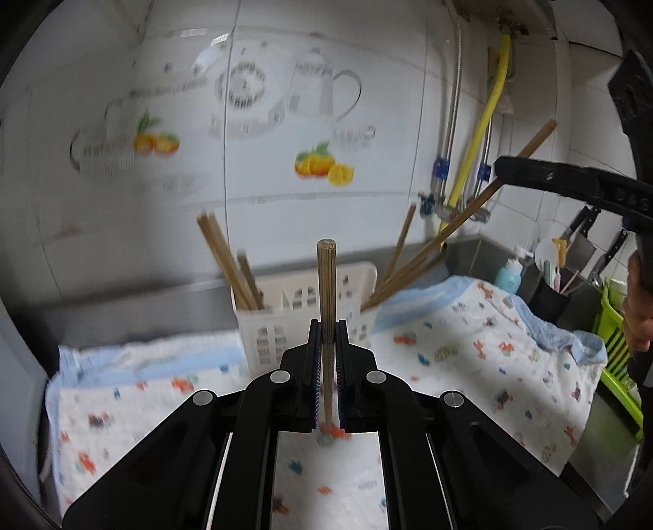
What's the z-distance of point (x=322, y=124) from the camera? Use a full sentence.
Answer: The scene depth at point (x=322, y=124) is 0.323 metres.
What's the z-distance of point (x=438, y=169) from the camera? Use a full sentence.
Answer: The scene depth at point (x=438, y=169) is 0.430 metres.
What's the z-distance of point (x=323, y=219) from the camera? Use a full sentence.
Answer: The scene depth at point (x=323, y=219) is 0.404 metres.
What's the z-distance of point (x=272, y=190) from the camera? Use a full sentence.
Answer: The scene depth at point (x=272, y=190) is 0.342 metres.
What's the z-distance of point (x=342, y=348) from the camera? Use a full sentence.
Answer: The scene depth at point (x=342, y=348) is 0.096 metres.
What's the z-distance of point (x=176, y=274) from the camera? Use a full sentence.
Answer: The scene depth at point (x=176, y=274) is 0.331 metres.
